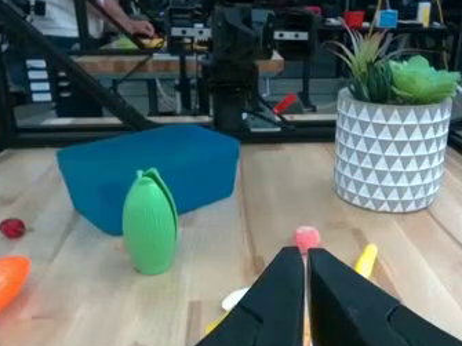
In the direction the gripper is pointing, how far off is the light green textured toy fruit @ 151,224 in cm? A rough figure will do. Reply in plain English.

Along where the gripper points, the separation between its tips and the light green textured toy fruit @ 151,224 is 25 cm.

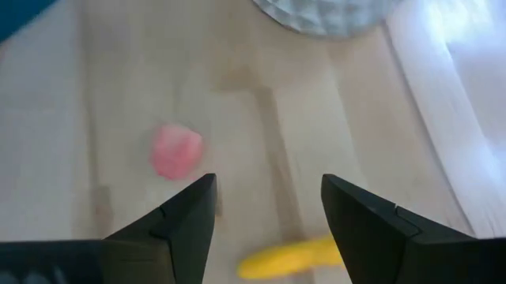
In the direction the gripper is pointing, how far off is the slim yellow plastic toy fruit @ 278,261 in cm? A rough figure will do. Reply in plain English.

Along where the gripper points, the separation between its tips and the slim yellow plastic toy fruit @ 278,261 is 1 cm.

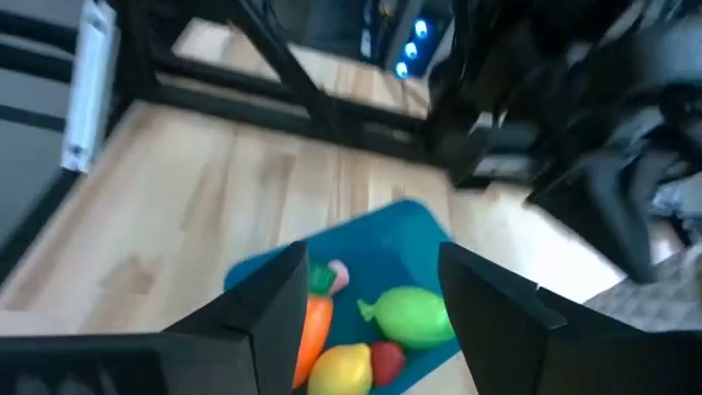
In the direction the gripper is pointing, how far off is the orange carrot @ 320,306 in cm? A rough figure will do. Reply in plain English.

Along where the gripper points, the separation between its tips and the orange carrot @ 320,306 is 12 cm.

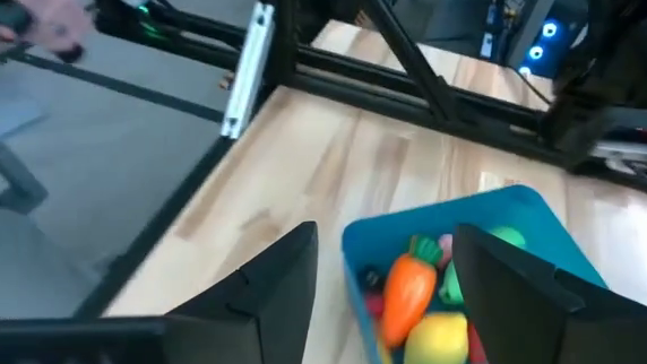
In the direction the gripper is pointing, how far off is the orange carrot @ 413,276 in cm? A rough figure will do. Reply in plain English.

Along where the gripper points, the separation between its tips and the orange carrot @ 413,276 is 14 cm.

